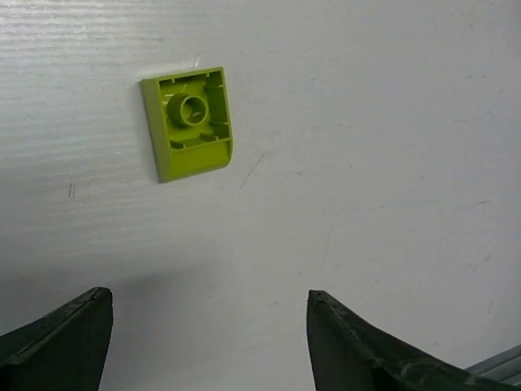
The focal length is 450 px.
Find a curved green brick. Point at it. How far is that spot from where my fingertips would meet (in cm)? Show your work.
Where the fingertips would meet: at (207, 299), depth ≈ 14.9 cm
Curved green brick: at (187, 110), depth ≈ 20.0 cm
Forward = object depth - fingertip depth = 20.0 - 14.9 = 5.1 cm
Right of the fingertips ≈ -1.0 cm
Down from the fingertips ≈ -7.9 cm
Total distance = √(forward² + right² + down²) = √(5.1² + (-1.0)² + (-7.9)²) = 9.5 cm
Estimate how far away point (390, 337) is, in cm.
9.9
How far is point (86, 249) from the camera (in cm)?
21.1
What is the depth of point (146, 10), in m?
0.19
